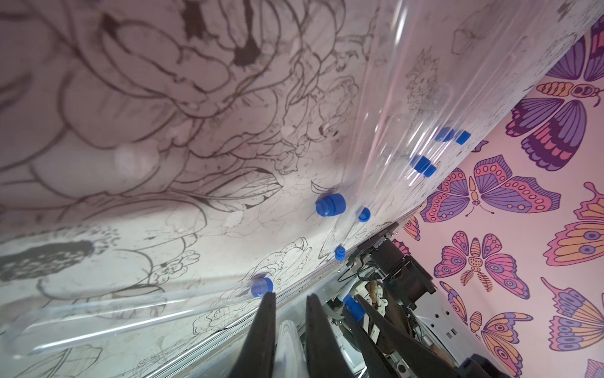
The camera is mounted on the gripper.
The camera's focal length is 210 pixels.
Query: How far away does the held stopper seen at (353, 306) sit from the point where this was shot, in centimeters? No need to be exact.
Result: roughly 20cm
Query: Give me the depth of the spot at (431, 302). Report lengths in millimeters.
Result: roughly 405mm
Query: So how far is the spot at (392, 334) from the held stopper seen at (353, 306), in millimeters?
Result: roughly 39mm
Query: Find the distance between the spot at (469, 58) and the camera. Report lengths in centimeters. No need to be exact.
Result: roughly 16cm
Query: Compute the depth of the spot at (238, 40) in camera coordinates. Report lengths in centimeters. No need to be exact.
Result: roughly 6cm
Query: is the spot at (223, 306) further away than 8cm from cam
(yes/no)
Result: yes
